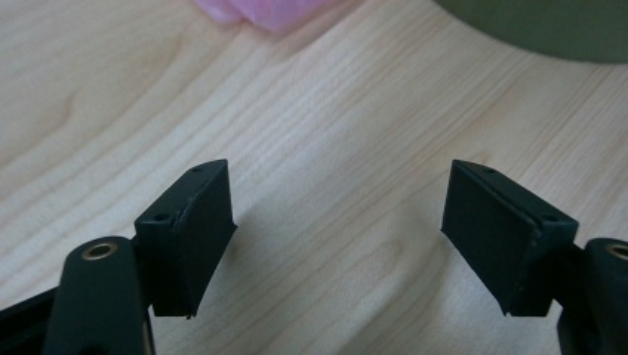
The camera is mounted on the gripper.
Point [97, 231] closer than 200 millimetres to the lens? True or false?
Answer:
True.
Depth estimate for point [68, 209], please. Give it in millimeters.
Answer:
Around 118 millimetres.
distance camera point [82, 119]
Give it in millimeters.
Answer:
Around 136 millimetres.
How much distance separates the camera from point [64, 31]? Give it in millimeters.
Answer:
Around 161 millimetres.
